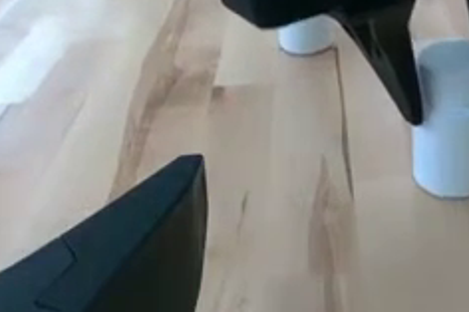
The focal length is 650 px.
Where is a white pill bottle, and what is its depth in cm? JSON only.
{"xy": [456, 122], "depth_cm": 30.4}
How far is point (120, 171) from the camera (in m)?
0.367
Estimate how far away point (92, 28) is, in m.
0.527
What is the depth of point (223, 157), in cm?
36.8
